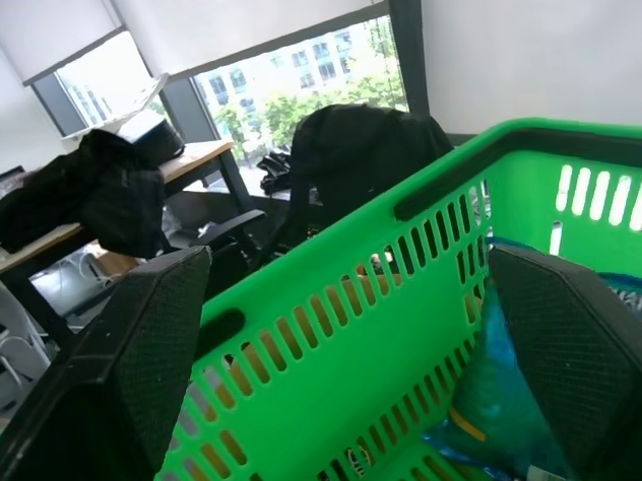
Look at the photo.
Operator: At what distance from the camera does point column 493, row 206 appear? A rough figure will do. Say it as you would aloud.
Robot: thirty-one centimetres
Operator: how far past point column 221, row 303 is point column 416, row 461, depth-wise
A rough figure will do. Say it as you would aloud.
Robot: seven centimetres
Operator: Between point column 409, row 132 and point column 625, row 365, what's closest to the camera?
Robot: point column 625, row 365
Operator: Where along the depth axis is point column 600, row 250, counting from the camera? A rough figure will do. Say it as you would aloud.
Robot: twenty-eight centimetres
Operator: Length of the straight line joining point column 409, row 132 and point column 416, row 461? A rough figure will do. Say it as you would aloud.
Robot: seventy-four centimetres
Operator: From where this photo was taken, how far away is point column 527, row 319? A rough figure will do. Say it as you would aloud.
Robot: nine centimetres
